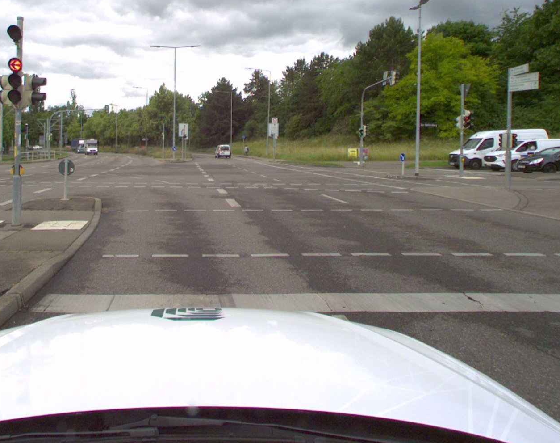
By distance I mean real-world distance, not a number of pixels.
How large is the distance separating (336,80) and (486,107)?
58.8 feet

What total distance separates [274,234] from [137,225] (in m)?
2.65

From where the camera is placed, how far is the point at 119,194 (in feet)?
41.8

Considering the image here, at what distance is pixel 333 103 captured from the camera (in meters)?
61.0

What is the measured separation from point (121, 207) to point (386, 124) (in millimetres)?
43850

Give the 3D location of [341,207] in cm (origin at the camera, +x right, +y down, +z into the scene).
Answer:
(138, -38, 1120)

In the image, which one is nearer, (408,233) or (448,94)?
(408,233)

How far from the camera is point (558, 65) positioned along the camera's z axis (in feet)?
160

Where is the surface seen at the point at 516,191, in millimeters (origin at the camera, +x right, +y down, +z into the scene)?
(7010, -1054, 15368)

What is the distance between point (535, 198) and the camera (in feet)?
44.4

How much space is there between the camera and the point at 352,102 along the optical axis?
59080mm

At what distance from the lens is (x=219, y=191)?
1415 centimetres

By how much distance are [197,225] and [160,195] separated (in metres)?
4.84

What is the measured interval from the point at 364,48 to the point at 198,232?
5259 centimetres

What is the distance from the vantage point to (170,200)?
1155cm

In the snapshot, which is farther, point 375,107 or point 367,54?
point 367,54

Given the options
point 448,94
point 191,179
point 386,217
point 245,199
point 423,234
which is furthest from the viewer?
point 448,94

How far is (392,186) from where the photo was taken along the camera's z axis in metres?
16.9

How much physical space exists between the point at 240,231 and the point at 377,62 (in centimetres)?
5060

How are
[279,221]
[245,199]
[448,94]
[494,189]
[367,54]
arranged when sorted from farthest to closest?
[367,54] > [448,94] > [494,189] > [245,199] > [279,221]

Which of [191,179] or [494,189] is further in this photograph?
[191,179]

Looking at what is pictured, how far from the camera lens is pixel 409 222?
9.30 meters

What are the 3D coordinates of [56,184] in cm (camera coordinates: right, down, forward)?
(-883, -127, 1573)
